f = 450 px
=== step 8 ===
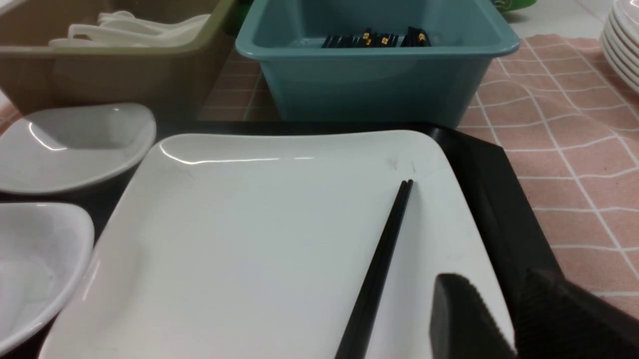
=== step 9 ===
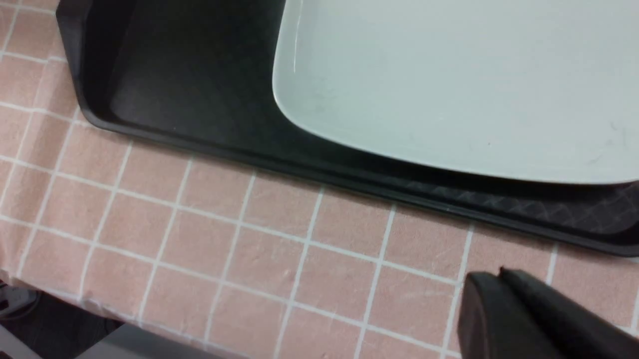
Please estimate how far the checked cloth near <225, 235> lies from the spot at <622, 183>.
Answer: The checked cloth near <225, 235> and the spot at <622, 183> are 0.251 m apart.
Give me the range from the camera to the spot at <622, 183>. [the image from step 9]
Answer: Relative to the camera, the spot at <622, 183> sits at a depth of 0.270 m.
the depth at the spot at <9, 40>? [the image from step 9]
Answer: The spot at <9, 40> is at a depth of 0.349 m.
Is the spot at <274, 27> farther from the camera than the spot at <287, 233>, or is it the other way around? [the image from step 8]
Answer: Between the spot at <274, 27> and the spot at <287, 233>, the object deeper in the scene is the spot at <274, 27>.
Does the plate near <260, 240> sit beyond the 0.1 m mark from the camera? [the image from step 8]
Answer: Yes
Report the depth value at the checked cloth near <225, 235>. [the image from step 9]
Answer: The estimated depth of the checked cloth near <225, 235> from the camera is 0.310 m.
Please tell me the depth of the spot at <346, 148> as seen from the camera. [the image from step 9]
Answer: Along the camera's viewing axis, the spot at <346, 148> is 0.301 m out.
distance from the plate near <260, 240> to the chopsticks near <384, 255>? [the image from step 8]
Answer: The straight-line distance between the plate near <260, 240> and the chopsticks near <384, 255> is 0.086 m.
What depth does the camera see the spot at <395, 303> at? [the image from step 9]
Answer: The spot at <395, 303> has a depth from the camera of 0.285 m.
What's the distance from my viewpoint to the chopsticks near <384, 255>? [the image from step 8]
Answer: The image puts the chopsticks near <384, 255> at a depth of 0.295 m.
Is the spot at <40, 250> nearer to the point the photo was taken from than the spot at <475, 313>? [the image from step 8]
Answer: No
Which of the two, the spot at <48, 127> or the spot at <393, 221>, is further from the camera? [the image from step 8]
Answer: Of the spot at <48, 127> and the spot at <393, 221>, the more distant from the viewpoint is the spot at <48, 127>.
